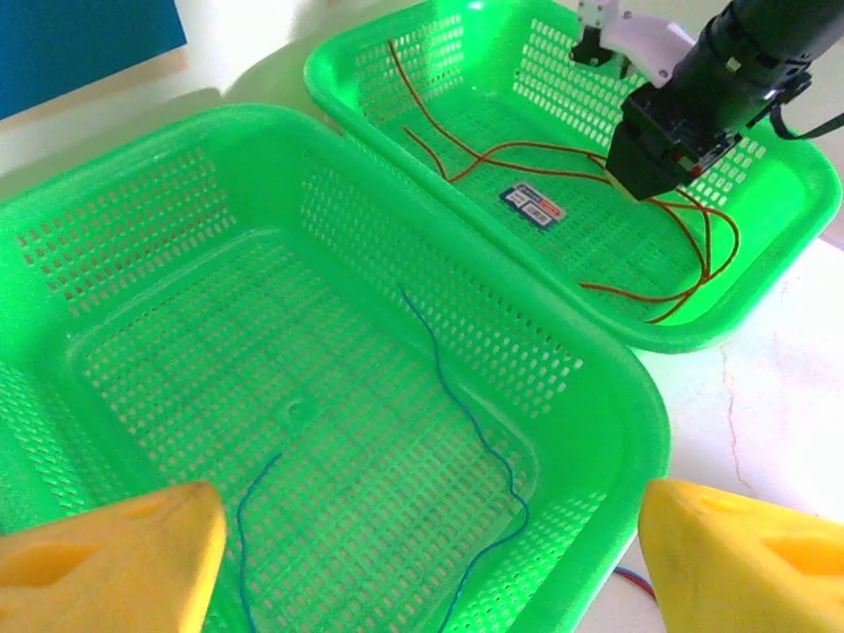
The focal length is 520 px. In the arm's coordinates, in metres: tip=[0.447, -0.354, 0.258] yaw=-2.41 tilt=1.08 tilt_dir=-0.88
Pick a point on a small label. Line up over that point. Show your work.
Small label: at (537, 207)
Spot straight below the gripper: (401, 632)
Gap right in the image ≈ 0.115 m
Gap up in the image ≈ 0.324 m
Image right, in the arm's axes = (cos(yaw), sin(yaw)) = (cos(-2.41), sin(-2.41)) = (-0.744, -0.668)
Image up, in the arm's axes = (-sin(yaw), cos(yaw)) = (0.668, -0.744)
Move = gap right * image right + gap up * image up = 0.115 * (-0.744, -0.668) + 0.324 * (0.668, -0.744) = (0.131, -0.318) m
New position = tip + move = (0.447, -0.354) + (0.131, -0.318) = (0.578, -0.672) m
Distance to move = sqrt(0.131^2 + (-0.318)^2) = 0.344 m
Lined up before the move (within 0.02 m)? 0.344 >= 0.02, so no
